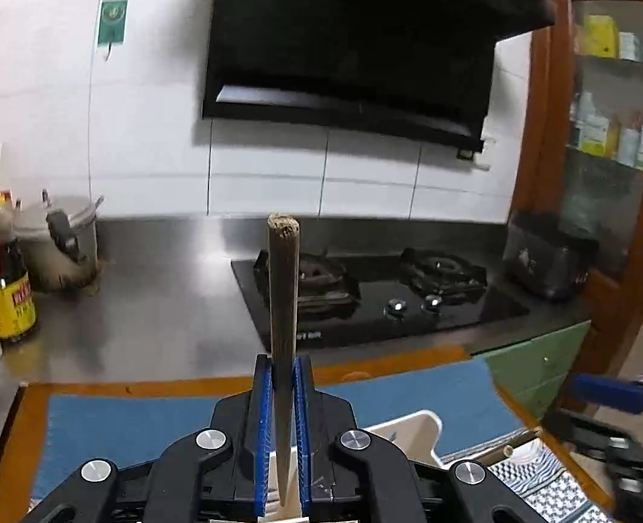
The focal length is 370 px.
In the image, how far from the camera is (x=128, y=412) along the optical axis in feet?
1.333

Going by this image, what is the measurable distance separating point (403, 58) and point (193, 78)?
1.888 ft

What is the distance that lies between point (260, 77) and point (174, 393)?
0.744 metres

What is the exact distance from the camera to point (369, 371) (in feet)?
1.998

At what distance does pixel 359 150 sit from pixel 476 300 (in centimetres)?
54.7

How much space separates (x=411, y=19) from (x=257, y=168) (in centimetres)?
62.6

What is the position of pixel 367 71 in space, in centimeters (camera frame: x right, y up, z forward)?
(13.2, 51.0, 91.1)

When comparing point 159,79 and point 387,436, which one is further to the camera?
point 159,79

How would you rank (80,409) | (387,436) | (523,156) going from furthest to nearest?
(523,156)
(80,409)
(387,436)

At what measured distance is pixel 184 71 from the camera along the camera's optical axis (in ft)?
2.682

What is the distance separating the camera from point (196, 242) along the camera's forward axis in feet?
3.215

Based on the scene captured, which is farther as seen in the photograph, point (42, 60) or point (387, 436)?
point (42, 60)

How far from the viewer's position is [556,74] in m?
1.108

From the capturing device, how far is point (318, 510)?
65 mm

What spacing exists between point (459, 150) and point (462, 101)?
20.4 cm

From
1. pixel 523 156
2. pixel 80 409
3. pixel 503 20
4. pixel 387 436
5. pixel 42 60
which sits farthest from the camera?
pixel 523 156

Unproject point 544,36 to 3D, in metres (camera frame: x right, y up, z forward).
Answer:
(0.911, 0.887, 1.083)

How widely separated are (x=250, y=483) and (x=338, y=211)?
108.4cm

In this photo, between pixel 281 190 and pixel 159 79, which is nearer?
pixel 159 79

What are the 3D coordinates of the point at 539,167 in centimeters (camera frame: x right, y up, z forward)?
(87.8, 37.6, 127.2)

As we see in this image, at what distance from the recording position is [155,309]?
717mm

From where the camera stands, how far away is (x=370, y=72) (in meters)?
0.915

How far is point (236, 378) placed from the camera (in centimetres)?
54.6
